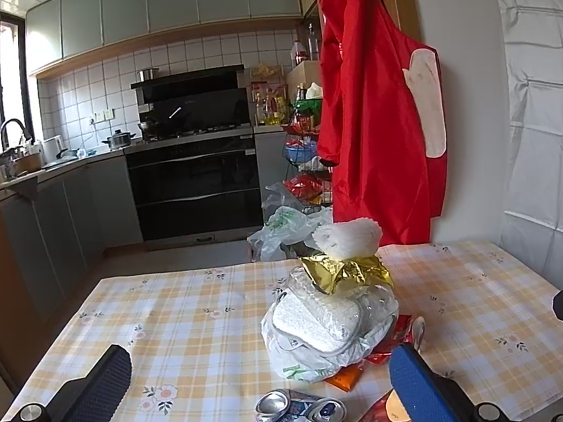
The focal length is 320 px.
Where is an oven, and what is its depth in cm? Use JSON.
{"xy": [195, 186], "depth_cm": 216.7}
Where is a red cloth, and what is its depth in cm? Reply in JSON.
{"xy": [384, 177], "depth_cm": 75.1}
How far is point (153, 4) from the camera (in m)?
1.753
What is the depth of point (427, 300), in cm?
60.7
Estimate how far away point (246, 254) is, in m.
2.079
